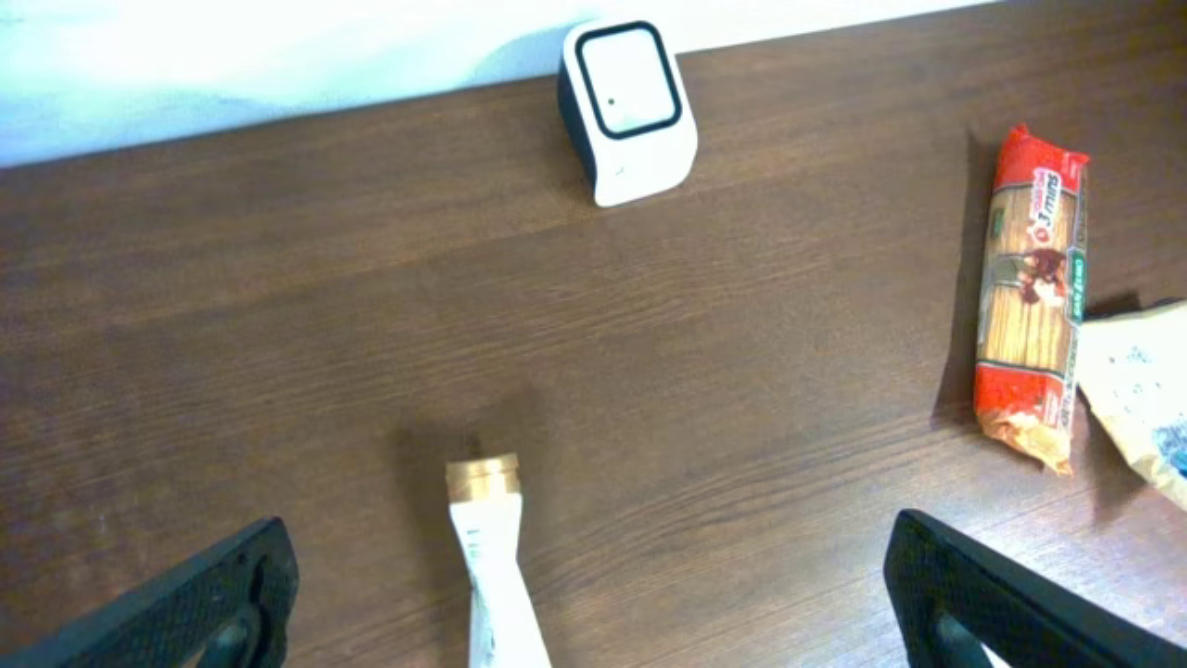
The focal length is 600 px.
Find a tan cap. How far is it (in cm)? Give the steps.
Pixel: (479, 479)
Edges: (447, 484), (517, 473)
Apparent size = √((517 − 447)² + (484 − 473)²) = 71 px
Actual size ≈ 4.5 cm
Depth = focal length × actual size ÷ apparent size = 600 × 4.5 ÷ 71 = 38.0 cm
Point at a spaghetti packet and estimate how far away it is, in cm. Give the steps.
Pixel: (1035, 240)
Edges: (982, 295), (1084, 303)
Apparent size = √((1084 − 982)² + (303 − 295)²) = 102 px
Actual size ≈ 8.6 cm
Depth = focal length × actual size ÷ apparent size = 600 × 8.6 ÷ 102 = 50.6 cm
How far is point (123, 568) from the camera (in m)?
0.389
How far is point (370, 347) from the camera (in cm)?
45.5
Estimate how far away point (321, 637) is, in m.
0.395
